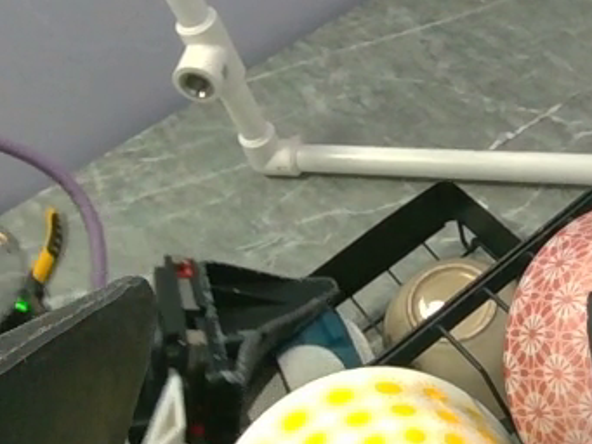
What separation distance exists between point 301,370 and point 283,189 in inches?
12.70

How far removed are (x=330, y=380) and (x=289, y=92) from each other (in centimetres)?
56.5

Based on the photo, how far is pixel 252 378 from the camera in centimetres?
36.3

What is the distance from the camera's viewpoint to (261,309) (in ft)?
1.366

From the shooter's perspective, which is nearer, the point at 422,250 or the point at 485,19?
the point at 422,250

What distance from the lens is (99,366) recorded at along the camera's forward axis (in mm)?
129

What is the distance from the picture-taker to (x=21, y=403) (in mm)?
104

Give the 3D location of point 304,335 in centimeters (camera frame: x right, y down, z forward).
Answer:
(0.6, 6.2, 41.6)

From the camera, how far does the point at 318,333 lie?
42.0cm

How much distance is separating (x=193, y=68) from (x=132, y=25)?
0.681ft

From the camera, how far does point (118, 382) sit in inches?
5.40

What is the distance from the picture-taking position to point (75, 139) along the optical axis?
805 mm

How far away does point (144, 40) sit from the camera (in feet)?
2.552

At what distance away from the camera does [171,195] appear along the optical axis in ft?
2.433

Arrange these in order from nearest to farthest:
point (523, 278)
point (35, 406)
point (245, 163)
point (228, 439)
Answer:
point (35, 406) → point (523, 278) → point (228, 439) → point (245, 163)

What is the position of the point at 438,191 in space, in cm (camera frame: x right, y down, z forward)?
(10.8, -2.3, 55.6)

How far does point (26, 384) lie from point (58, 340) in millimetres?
10

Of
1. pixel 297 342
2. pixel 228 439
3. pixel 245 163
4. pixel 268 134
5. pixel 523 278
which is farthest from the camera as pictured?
pixel 245 163

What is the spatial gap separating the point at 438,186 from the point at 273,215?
0.183 metres

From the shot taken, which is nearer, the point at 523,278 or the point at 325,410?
the point at 325,410

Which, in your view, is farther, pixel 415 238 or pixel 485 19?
pixel 485 19

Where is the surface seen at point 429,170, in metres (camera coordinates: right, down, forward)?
(0.116, -0.044, 0.641)

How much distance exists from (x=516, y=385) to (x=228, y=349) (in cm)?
15.4
